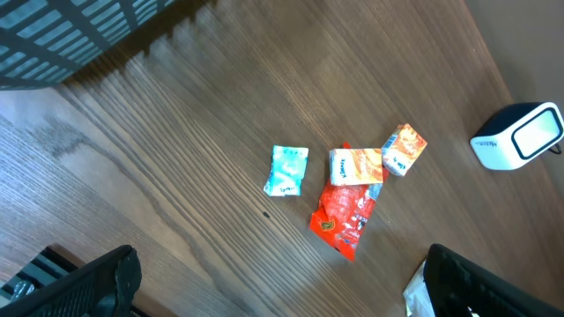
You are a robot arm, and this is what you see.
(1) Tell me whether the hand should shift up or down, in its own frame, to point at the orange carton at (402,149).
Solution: down
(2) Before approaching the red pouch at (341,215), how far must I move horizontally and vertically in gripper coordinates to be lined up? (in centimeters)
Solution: right: 8.9 cm, down: 19.4 cm
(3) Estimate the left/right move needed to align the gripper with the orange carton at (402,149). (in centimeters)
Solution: right: 19.6 cm
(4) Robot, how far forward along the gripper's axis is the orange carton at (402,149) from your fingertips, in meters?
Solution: about 0.356 m
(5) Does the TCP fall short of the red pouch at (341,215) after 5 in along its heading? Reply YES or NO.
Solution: YES
